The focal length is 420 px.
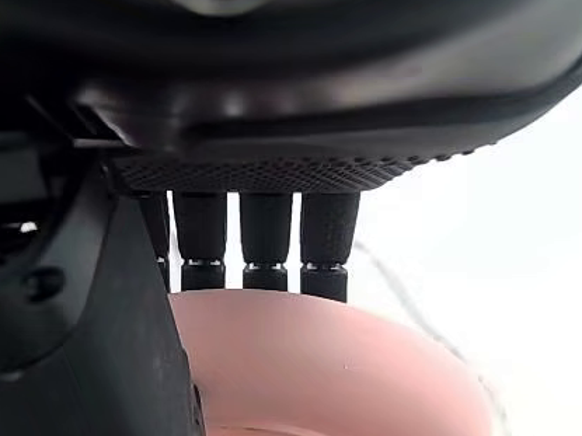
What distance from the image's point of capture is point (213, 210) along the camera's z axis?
0.469 ft

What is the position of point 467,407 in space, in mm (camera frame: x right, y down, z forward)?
(52, 57, 130)

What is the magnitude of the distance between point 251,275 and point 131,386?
83mm

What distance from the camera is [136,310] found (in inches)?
2.43

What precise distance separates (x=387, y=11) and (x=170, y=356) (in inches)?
2.41

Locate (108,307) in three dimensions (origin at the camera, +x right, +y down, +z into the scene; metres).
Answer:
(-0.025, 0.013, 0.056)

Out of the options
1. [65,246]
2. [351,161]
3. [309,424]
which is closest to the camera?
[65,246]

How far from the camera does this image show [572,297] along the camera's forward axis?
17.32 inches

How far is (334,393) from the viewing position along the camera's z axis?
0.113 metres

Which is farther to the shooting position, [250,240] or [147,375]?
[250,240]

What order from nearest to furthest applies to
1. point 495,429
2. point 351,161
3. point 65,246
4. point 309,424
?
point 65,246
point 351,161
point 309,424
point 495,429

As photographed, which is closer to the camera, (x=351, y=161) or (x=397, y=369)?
(x=351, y=161)

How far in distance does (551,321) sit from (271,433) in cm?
41.6

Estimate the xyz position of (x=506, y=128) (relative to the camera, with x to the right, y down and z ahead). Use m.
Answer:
(0.030, -0.012, 0.065)

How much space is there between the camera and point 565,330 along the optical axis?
1.419 feet

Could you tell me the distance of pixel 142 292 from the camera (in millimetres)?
64

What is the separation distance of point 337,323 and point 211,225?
0.180ft

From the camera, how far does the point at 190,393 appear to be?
83 millimetres

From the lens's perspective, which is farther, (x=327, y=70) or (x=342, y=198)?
(x=342, y=198)

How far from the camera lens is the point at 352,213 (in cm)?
12.7

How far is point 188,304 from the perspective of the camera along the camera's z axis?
0.116 m

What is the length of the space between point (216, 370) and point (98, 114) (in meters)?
0.080

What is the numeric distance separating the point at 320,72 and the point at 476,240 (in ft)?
1.509
